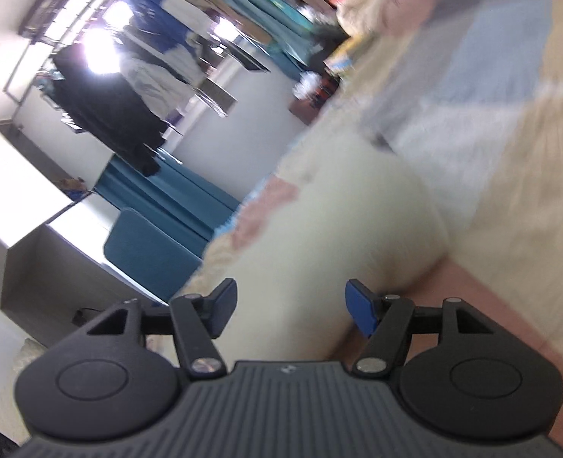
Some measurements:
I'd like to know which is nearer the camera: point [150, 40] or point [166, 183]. point [150, 40]
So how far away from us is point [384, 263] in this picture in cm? 16.1 cm
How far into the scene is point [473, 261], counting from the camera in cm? 15.1 cm
